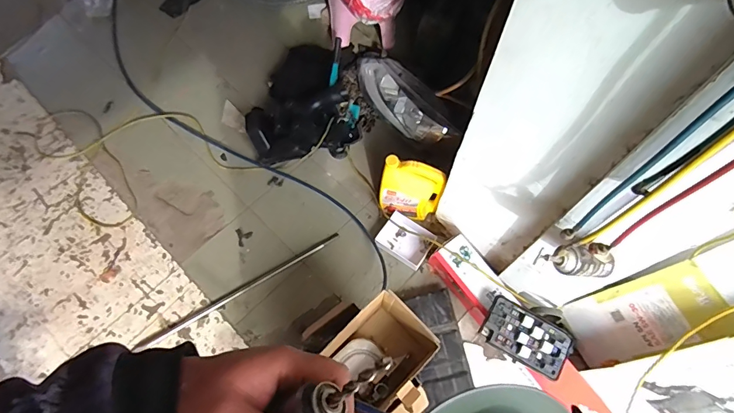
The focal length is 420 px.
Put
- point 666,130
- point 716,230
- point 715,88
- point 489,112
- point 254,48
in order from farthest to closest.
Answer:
point 254,48 > point 489,112 > point 716,230 > point 666,130 > point 715,88

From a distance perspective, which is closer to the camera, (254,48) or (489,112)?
(489,112)

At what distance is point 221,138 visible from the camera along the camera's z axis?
1683mm

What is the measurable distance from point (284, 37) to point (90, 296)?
124.3cm

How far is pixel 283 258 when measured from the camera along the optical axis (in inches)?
58.70

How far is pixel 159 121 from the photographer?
170.4cm

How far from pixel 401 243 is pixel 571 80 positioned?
0.89m

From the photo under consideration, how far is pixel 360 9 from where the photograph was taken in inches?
61.94

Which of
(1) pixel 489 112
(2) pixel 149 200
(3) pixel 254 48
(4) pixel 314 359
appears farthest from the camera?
(3) pixel 254 48

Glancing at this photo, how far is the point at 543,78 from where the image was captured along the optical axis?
0.77m

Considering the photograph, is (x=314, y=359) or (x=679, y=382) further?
(x=679, y=382)

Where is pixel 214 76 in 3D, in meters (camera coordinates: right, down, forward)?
(-0.663, -0.561, 1.846)

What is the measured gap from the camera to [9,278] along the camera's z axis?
4.740ft

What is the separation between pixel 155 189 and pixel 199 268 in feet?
1.20

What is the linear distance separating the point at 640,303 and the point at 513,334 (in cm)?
34.3

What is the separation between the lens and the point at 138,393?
11.38 inches

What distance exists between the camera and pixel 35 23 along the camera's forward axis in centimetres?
197.4

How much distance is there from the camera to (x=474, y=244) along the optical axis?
1392 mm

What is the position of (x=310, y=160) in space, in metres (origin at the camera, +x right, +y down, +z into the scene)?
(-0.220, -0.179, 1.656)

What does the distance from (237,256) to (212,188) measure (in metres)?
0.28

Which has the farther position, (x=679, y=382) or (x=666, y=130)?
(x=679, y=382)

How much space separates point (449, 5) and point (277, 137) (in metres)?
0.80

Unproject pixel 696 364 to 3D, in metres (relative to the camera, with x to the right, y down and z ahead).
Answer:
(0.782, 0.375, 1.007)
